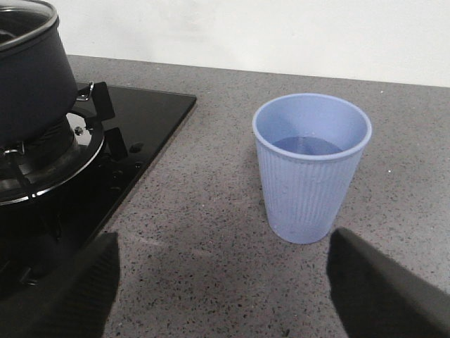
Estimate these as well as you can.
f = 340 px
lateral offset of the steel-rimmed lid at (25, 19) from the gripper fingers?
1: left: 205 millimeters
2: right: 205 millimeters
1
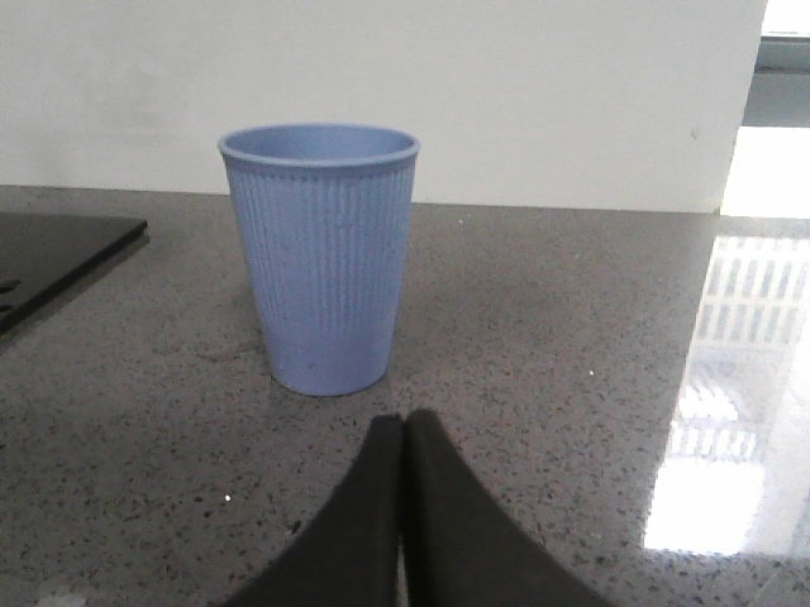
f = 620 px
lateral offset of the light blue ribbed cup at (319, 190) from the gripper fingers?
1: left: 32 millimeters
2: right: 32 millimeters
1
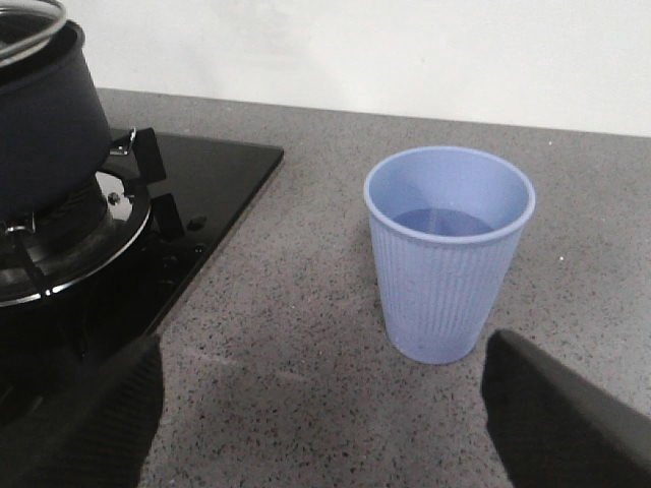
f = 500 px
lateral offset of the steel-rimmed lid at (27, 20) from the gripper fingers?
1: right: 211 millimeters
2: left: 211 millimeters
2
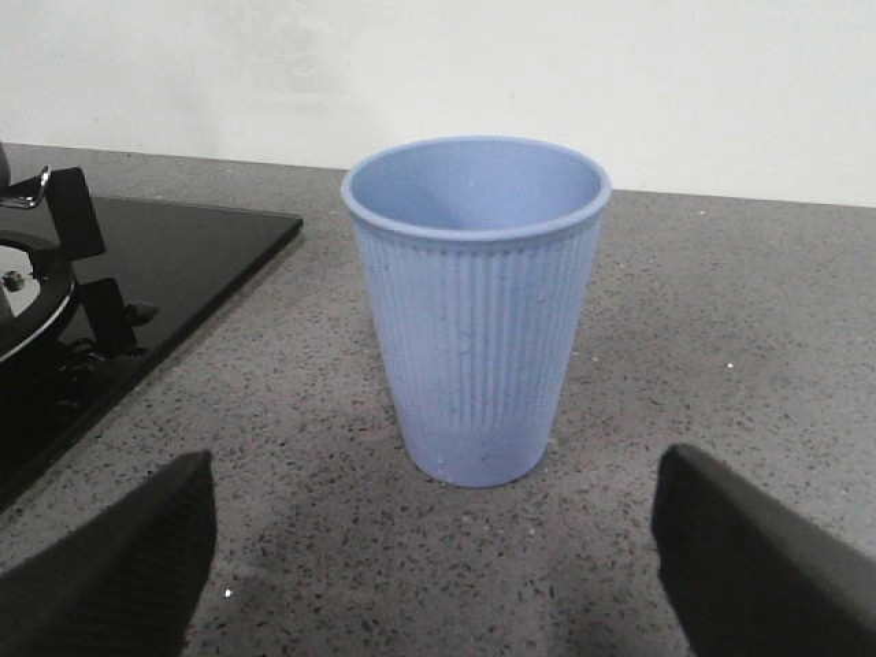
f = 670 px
lateral offset of the light blue ribbed cup at (470, 297) from the gripper fingers? A rough figure will do.
right: 7 millimeters
